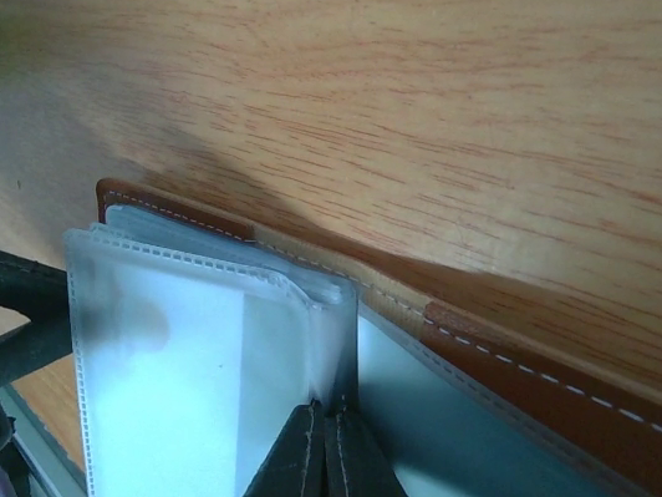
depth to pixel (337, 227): 8.9 cm
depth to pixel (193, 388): 10.2 cm
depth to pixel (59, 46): 14.5 cm
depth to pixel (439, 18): 6.9 cm
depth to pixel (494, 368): 7.4 cm
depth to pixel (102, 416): 11.4 cm
